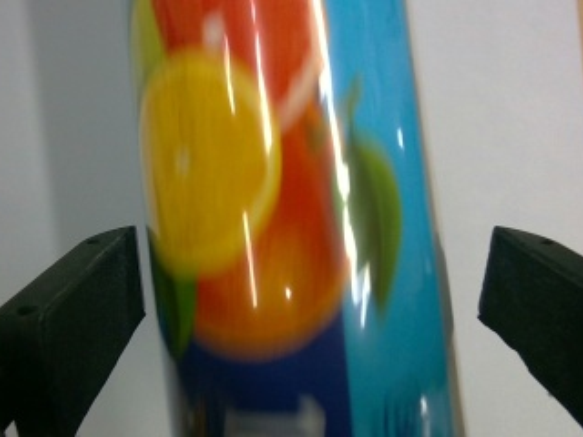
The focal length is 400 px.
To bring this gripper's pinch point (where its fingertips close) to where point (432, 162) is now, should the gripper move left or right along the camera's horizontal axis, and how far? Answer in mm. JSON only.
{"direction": "right", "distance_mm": 89}

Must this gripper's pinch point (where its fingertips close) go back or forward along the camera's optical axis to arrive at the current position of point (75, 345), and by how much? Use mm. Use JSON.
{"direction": "back", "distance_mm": 46}

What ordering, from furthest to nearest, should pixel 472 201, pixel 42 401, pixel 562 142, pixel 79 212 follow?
pixel 562 142 → pixel 472 201 → pixel 79 212 → pixel 42 401

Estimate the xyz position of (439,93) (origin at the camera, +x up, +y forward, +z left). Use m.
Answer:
(0.085, 0.272, -0.101)

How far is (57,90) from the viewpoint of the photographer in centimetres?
17.3

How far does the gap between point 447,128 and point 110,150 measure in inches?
8.41

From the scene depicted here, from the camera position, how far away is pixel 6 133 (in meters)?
0.164

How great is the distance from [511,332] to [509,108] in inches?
10.34

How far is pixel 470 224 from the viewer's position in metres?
0.278

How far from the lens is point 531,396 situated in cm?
29.8

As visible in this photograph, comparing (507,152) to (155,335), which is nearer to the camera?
(155,335)

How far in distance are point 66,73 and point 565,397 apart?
0.683ft

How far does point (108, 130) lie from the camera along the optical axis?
7.14 inches

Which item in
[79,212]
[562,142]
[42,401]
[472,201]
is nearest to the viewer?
[42,401]

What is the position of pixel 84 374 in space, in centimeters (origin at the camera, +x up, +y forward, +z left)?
(-2.8, 7.0, 3.7)

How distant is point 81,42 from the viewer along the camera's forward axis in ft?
0.584

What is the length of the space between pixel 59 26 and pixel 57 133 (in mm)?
49

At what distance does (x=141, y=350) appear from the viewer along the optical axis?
0.599ft

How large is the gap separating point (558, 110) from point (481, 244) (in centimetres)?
14.2

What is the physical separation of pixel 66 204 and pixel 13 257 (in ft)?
0.099

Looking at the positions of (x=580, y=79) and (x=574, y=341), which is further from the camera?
(x=580, y=79)

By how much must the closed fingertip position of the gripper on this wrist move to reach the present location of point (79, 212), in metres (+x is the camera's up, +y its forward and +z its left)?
(0.009, 0.062, 0.101)

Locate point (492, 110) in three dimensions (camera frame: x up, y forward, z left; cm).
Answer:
(7.9, 29.3, -14.7)

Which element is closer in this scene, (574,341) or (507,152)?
(574,341)

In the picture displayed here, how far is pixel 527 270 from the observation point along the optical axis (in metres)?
0.084

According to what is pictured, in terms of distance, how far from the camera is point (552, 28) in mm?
329

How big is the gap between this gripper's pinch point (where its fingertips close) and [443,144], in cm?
19.4
